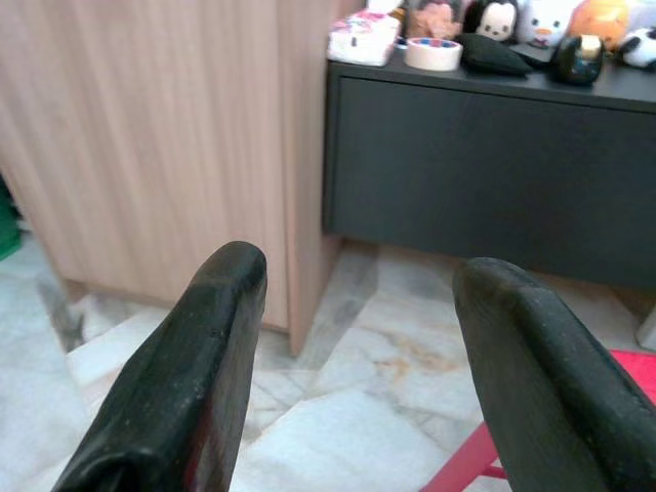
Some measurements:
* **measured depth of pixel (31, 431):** 0.746 m
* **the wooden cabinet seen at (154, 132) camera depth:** 0.647 m
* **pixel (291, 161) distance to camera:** 0.624 m
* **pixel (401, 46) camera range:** 0.788 m
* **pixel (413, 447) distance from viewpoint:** 0.748 m
